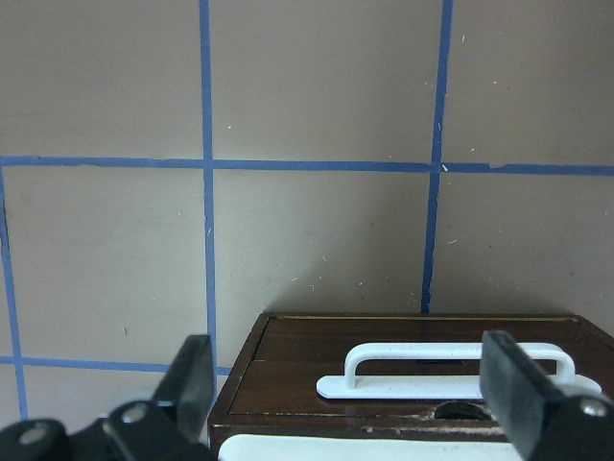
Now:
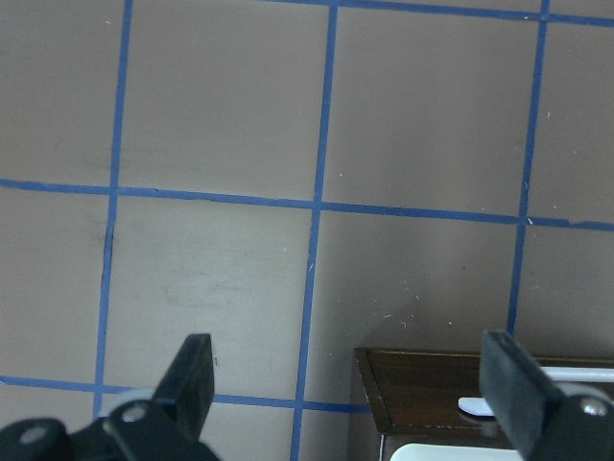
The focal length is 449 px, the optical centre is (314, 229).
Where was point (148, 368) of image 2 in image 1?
[60, 338]
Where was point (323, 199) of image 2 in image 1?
[214, 156]
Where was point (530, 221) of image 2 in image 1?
[444, 167]
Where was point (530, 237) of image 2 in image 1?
[445, 186]
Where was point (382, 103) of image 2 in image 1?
[270, 41]
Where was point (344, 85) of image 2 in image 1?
[226, 24]
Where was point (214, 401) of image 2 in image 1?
[124, 370]
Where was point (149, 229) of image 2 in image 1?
[39, 200]
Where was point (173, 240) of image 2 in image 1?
[64, 210]
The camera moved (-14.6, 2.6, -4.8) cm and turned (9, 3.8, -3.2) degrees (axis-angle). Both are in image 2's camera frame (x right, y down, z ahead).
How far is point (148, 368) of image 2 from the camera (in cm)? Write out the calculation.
In image 1: (60, 338)
Lens distortion: small
Without the rotation = (60, 338) rotated by (-9, -3.8, 3.2) degrees = (-4, 406)
Parallax in x = -4 - 148 = -152 px
Pixels from centre = -4 - 314 = -318 px
Depth = (focal length * move right - pixels from centre * move ahead) / parallax = (449 * (-14.6) - (-318) * (-4.8)) / (-152) = (-6555.4 - 1526.4) / (-152) = -8081.8 / (-152) = 53.2 cm
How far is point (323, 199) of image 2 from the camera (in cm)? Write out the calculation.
In image 1: (214, 156)
Lens distortion: small
Without the rotation = (214, 156) rotated by (-9, -3.8, 3.2) degrees = (186, 220)
Parallax in x = 186 - 323 = -137 px
Pixels from centre = 186 - 314 = -128 px
Depth = (focal length * move right - pixels from centre * move ahead) / parallax = (449 * (-14.6) - (-128) * (-4.8)) / (-137) = (-6555.4 - 614.4) / (-137) = -7169.8 / (-137) = 52.3 cm
